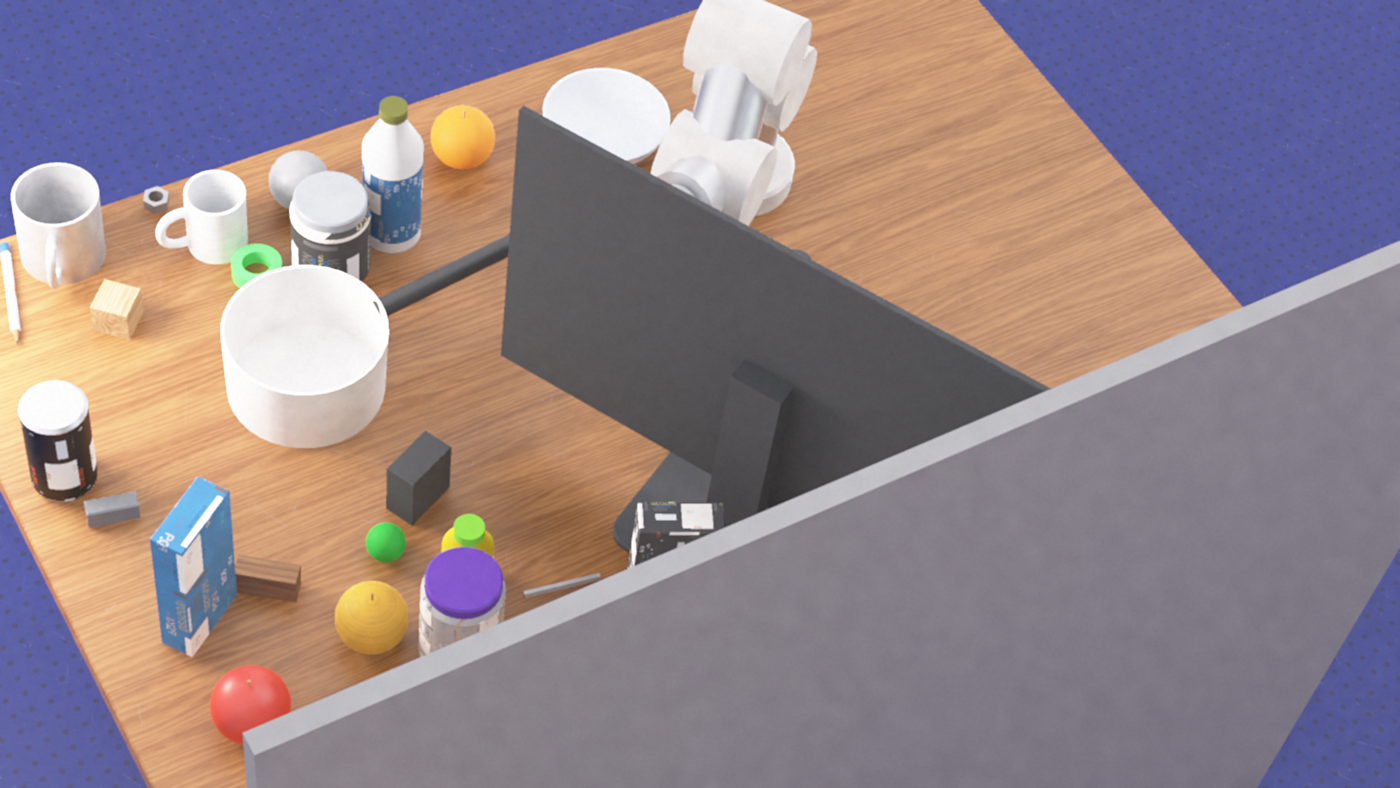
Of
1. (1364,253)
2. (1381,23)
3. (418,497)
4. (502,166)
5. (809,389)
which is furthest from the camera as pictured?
(1381,23)

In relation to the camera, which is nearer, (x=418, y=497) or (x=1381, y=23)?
(x=418, y=497)

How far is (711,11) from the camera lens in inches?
102.67

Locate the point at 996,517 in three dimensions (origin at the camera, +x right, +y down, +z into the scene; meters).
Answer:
(0.252, 0.105, 2.113)

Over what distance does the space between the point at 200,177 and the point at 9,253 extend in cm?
22.1

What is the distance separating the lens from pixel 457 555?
2.360 metres

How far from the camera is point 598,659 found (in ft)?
6.294

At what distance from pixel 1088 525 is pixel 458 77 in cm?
182.6

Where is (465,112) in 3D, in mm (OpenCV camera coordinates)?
(-264, -317, 2796)

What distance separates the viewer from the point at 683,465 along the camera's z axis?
8.535ft

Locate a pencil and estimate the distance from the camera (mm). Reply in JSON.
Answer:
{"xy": [10, 290], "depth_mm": 2646}

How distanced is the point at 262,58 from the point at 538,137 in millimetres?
1593

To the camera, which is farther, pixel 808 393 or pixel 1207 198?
pixel 1207 198

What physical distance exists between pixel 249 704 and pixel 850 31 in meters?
1.195

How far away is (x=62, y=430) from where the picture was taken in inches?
94.88

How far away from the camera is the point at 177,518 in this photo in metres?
2.291

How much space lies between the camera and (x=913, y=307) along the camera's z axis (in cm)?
278.1

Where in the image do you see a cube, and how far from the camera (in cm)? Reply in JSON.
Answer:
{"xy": [117, 309], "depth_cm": 260.6}

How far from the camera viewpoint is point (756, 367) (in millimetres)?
2346
